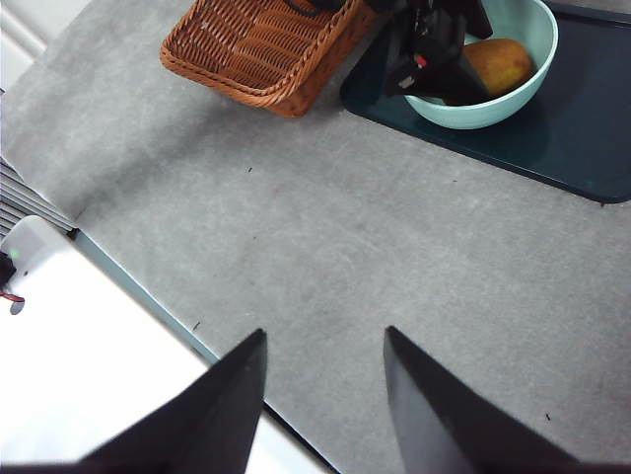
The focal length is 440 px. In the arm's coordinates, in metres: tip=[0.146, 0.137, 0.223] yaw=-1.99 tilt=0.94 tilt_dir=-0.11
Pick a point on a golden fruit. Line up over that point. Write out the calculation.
Golden fruit: pixel (498, 61)
Where the gripper would land: (442, 426)
Offset right in the picture ≈ 0.079 m
Offset up in the picture ≈ 0.243 m
Picture right, in the arm's axes = (cos(yaw), sin(yaw)) = (cos(-1.99), sin(-1.99)) = (-0.407, -0.913)
Picture up, in the arm's axes = (-sin(yaw), cos(yaw)) = (0.913, -0.407)
Move = offset right × picture right + offset up × picture up = 0.079 × (-0.407, -0.913) + 0.243 × (0.913, -0.407) = (0.190, -0.171) m
Target = tip + move = (0.146, 0.137) + (0.190, -0.171) = (0.336, -0.034) m
Length of the move = √(0.190² + (-0.171)²) = 0.256 m
Already lined up (within 0.02 m)? 0.256 ≥ 0.02, so no
